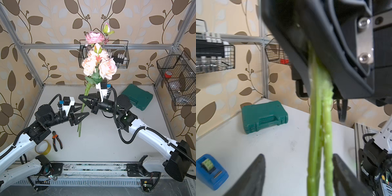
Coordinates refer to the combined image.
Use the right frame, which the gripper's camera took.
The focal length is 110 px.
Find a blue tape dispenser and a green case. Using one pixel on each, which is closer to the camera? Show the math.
Blue tape dispenser: pixel (210, 171), depth ≈ 37.1 cm
Green case: pixel (264, 116), depth ≈ 61.5 cm
Compare the depths: 37.1 < 61.5
Answer: blue tape dispenser
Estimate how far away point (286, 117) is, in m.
0.650
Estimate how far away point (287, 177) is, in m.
0.417
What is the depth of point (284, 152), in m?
0.500
